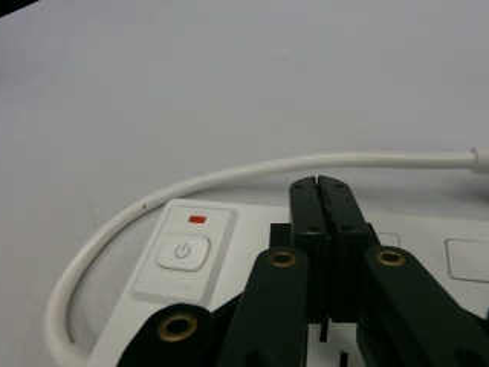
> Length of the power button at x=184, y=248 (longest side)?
17 mm
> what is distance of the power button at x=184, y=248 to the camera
117 mm
